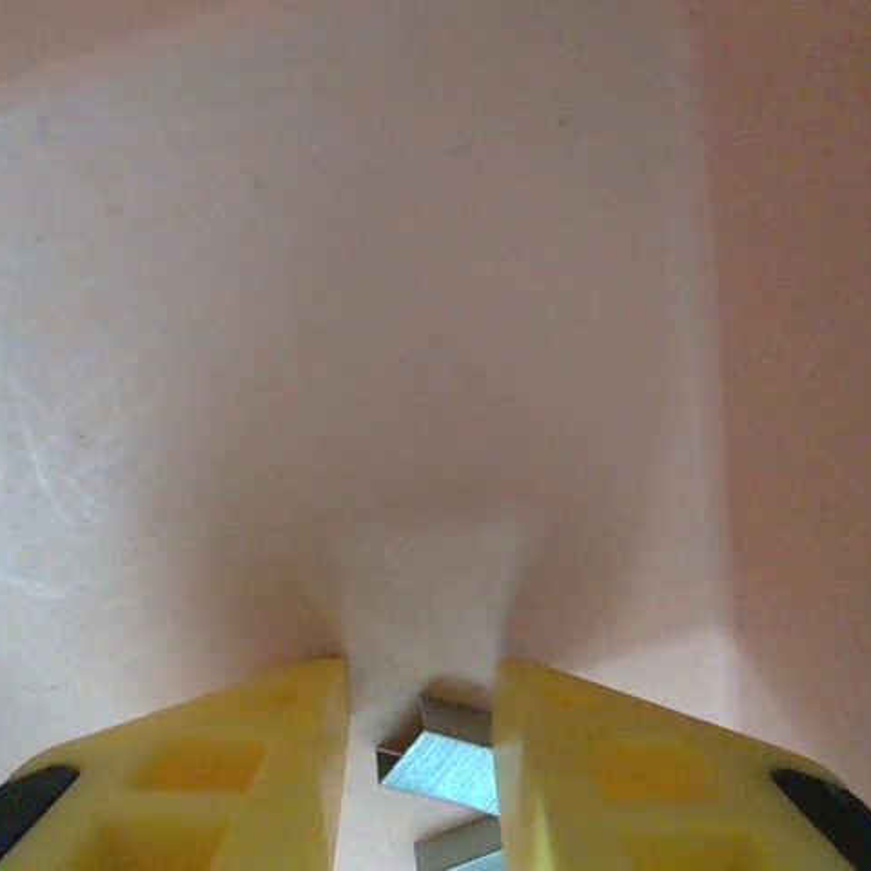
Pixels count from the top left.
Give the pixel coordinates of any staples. [441, 772]
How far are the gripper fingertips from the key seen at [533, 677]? I can't answer that: there isn't a key in the photo.
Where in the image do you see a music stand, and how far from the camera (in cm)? I can't spot any music stand.
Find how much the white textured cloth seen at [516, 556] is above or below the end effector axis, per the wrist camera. This photo doesn't show any white textured cloth.
